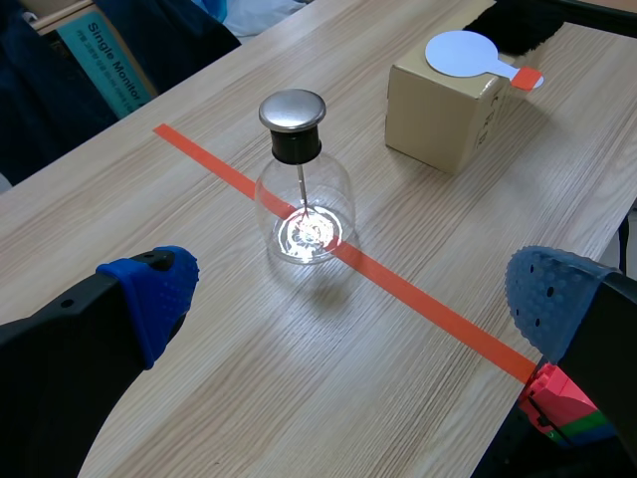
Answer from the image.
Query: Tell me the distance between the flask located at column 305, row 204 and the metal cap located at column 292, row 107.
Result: ~83 millimetres
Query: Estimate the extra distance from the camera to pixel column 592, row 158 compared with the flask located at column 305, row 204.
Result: ~97 millimetres
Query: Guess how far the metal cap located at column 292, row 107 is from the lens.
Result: ~285 millimetres
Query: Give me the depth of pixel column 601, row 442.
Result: ~305 millimetres
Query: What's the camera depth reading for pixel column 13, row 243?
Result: ~444 millimetres
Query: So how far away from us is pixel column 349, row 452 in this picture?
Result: ~292 millimetres
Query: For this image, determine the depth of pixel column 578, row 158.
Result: ~433 millimetres
